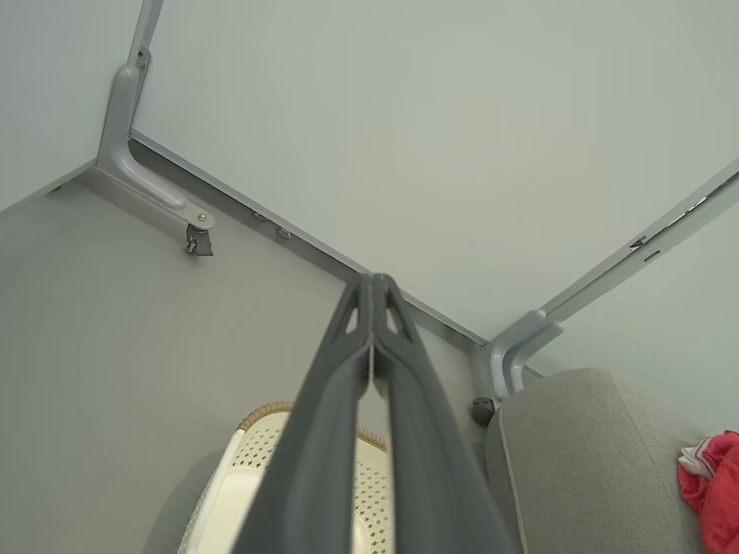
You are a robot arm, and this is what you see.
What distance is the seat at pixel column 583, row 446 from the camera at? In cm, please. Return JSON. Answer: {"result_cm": 57.5}
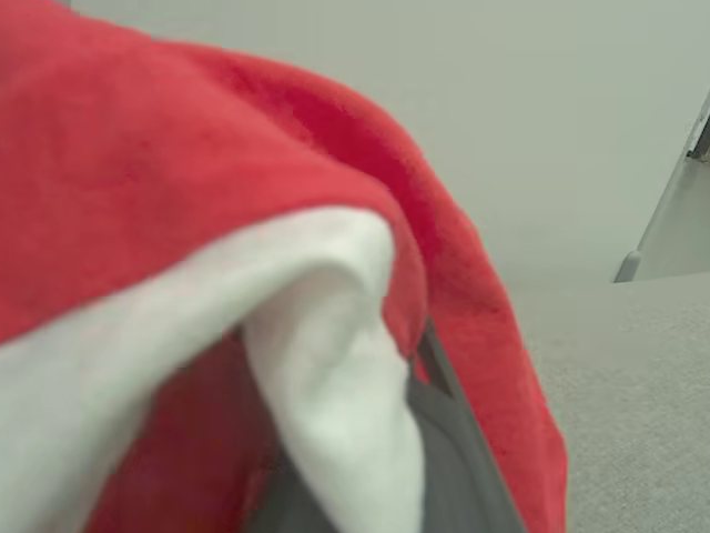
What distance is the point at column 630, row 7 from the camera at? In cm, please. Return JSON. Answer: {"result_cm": 71.4}
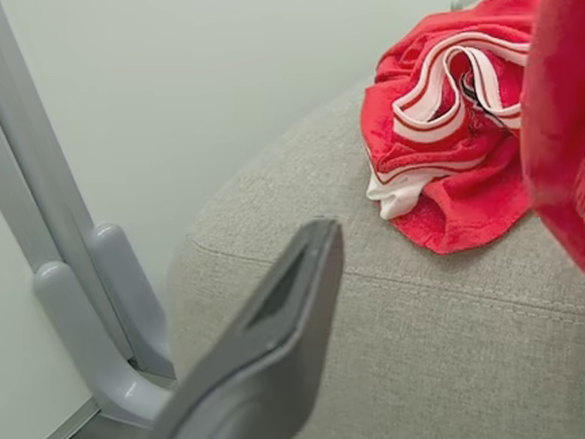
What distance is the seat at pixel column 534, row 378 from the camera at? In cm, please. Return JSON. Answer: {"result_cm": 33.4}
